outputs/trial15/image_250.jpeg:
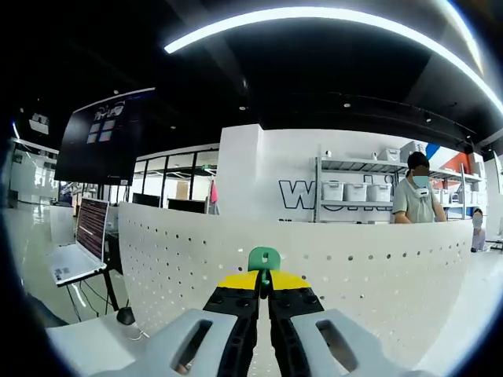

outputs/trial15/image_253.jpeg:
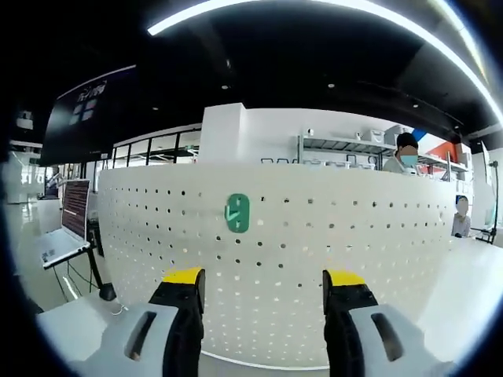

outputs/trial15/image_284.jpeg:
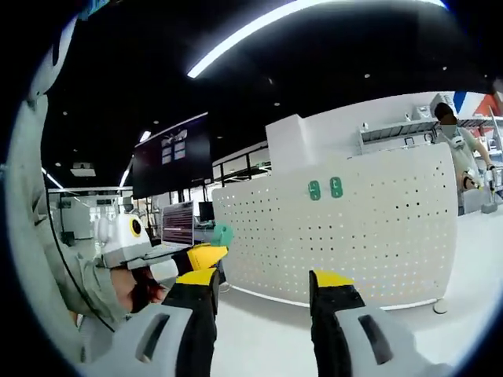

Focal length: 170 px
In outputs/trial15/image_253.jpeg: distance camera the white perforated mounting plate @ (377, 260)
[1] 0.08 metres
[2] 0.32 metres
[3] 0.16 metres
[3]
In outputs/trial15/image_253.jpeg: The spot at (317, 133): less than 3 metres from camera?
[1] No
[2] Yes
[2]
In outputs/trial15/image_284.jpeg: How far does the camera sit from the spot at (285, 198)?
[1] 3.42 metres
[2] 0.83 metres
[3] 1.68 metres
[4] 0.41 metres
[4]
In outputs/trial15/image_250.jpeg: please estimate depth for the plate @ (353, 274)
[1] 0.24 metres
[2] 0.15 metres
[2]
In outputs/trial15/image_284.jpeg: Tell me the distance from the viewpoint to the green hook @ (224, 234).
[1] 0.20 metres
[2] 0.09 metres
[1]
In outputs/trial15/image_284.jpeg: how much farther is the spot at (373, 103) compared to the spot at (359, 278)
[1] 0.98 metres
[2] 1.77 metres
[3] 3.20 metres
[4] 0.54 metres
[2]
